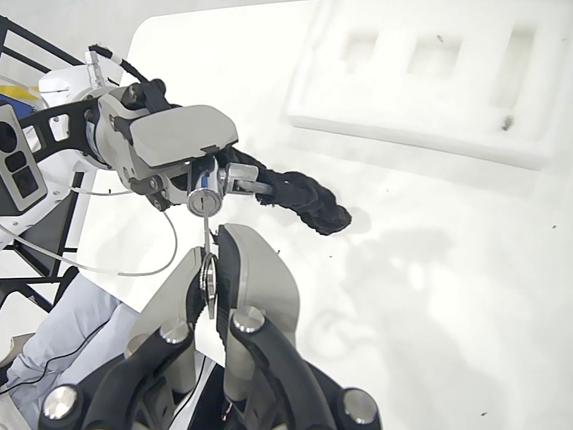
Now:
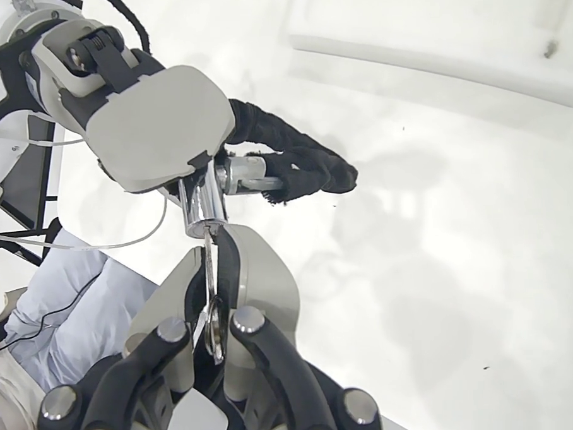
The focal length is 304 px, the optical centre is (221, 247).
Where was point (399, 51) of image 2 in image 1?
[380, 128]
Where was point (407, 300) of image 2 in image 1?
[402, 346]
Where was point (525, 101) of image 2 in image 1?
[492, 166]
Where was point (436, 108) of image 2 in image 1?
[415, 174]
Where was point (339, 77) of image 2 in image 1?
[331, 149]
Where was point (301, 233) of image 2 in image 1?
[301, 281]
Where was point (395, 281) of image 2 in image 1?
[390, 327]
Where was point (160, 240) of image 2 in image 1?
hidden
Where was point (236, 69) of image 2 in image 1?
[245, 141]
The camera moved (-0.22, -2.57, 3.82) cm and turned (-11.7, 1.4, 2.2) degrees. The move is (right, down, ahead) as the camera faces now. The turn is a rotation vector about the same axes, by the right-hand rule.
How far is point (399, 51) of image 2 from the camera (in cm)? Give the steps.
Same point in image 1: (380, 128)
Lens distortion: too large to triangulate
Estimated depth: about 29.6 cm
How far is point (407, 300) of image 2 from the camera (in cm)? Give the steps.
Same point in image 1: (402, 346)
Lens distortion: too large to triangulate
Estimated depth: about 35.7 cm
